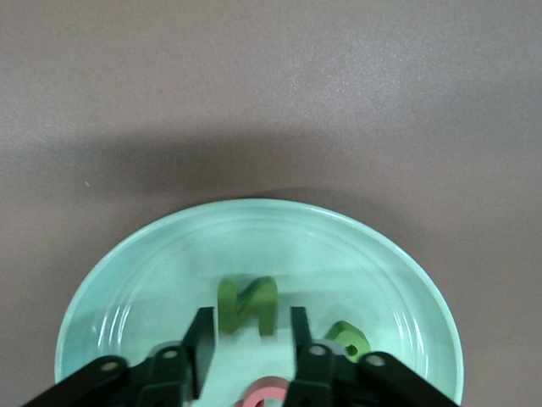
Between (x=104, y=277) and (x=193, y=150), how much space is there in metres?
0.072

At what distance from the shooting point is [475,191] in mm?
161

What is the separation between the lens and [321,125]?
15.4 centimetres

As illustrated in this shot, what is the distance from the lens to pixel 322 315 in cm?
17.5

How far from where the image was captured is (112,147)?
15.8 cm

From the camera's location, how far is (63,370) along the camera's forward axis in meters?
0.160

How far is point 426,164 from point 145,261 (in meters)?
0.145

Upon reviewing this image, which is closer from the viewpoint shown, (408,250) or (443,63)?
(443,63)

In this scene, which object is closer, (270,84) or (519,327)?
(270,84)

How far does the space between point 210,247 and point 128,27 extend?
0.353ft

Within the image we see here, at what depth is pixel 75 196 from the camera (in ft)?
0.537

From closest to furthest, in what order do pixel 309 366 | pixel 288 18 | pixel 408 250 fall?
pixel 309 366
pixel 288 18
pixel 408 250

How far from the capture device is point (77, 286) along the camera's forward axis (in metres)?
0.176

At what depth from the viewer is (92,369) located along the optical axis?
106mm

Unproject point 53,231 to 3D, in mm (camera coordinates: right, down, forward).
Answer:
(-113, 14, 168)

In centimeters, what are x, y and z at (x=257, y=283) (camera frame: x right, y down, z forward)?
(-0.8, 4.1, 17.0)

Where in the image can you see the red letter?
(267, 395)

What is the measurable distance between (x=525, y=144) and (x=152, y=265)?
0.628 ft
